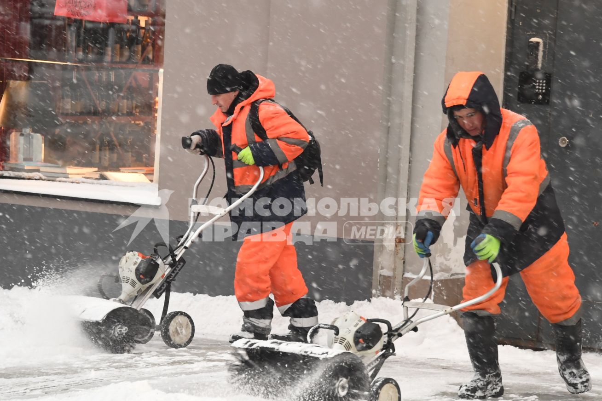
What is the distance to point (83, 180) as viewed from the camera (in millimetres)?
17389

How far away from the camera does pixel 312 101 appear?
14.8 meters

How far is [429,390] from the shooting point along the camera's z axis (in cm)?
1079

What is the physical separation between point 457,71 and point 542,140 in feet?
2.96

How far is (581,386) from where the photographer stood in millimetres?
10716

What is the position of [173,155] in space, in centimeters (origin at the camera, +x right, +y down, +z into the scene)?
(-116, -41, 1586)

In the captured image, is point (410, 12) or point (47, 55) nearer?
point (410, 12)

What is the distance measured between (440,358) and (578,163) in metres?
2.19

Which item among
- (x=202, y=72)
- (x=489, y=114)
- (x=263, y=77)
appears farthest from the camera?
(x=202, y=72)

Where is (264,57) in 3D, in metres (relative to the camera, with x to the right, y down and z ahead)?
(-0.32, -1.26, 15.26)

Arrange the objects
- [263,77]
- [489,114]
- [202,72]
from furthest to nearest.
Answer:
[202,72] → [263,77] → [489,114]

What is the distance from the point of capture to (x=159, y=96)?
16.8m

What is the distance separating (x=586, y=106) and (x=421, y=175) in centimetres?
146

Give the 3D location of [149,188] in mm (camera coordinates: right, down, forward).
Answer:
(-1447, -117, 16645)

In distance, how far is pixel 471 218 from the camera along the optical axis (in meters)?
10.5

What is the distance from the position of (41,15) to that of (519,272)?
8.22 metres

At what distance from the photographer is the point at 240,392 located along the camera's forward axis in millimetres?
10001

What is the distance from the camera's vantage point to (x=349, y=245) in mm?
15017

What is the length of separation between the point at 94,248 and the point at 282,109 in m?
5.30

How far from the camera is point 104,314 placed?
1169 centimetres

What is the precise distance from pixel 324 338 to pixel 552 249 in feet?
4.77

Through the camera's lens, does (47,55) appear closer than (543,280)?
No

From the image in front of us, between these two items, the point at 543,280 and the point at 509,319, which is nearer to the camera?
the point at 543,280
